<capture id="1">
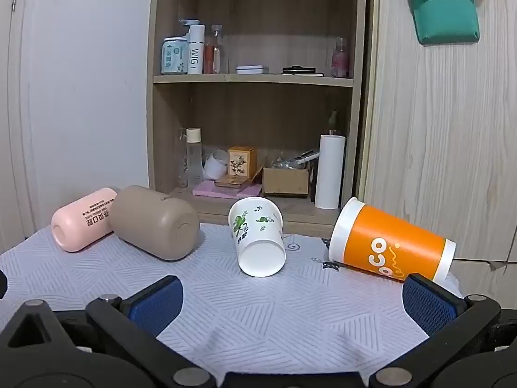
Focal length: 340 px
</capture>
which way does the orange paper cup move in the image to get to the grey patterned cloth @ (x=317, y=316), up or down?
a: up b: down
b
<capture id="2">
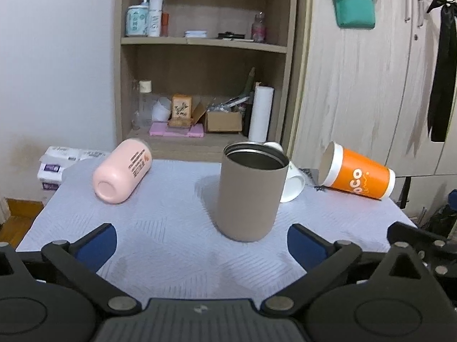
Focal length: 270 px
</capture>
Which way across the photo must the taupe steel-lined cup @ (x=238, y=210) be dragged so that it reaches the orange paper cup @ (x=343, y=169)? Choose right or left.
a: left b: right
b
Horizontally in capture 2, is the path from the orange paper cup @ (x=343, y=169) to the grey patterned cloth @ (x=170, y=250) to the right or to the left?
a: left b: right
a
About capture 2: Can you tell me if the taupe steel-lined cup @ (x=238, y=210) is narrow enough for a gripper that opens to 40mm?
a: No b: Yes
a
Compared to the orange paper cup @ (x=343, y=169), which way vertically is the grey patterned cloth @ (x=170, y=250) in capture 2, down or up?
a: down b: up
a
